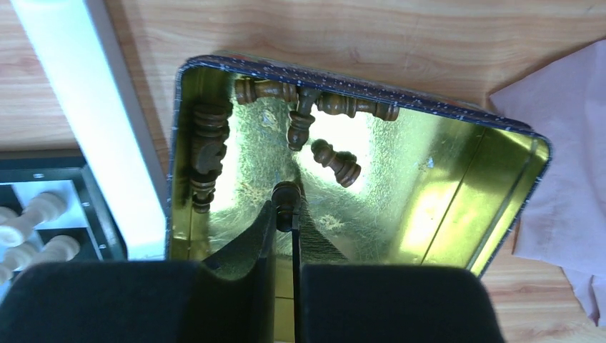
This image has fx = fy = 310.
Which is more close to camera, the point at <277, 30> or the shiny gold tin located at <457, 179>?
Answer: the point at <277, 30>
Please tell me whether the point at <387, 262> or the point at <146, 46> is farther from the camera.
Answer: the point at <387, 262>
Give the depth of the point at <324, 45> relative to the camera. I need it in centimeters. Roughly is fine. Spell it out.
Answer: sixteen centimetres
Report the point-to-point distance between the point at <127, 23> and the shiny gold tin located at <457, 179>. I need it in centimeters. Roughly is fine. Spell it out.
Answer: twenty-one centimetres
